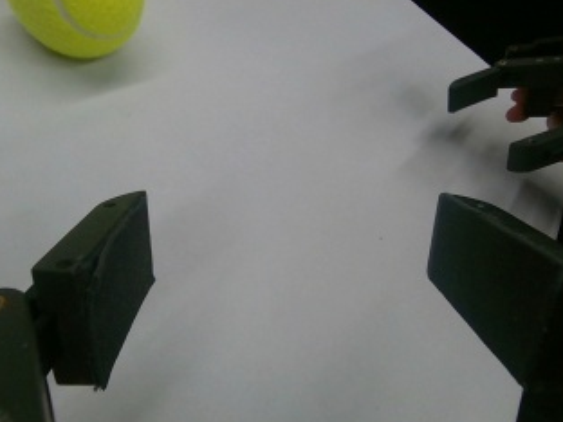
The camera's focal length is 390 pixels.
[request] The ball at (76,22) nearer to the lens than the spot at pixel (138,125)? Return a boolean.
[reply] true
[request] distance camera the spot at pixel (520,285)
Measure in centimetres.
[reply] 8 centimetres
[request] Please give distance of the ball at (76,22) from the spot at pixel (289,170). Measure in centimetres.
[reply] 13 centimetres
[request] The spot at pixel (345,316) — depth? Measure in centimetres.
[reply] 20 centimetres
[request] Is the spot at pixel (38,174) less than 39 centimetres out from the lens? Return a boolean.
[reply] true
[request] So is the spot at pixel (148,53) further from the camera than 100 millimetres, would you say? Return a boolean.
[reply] true
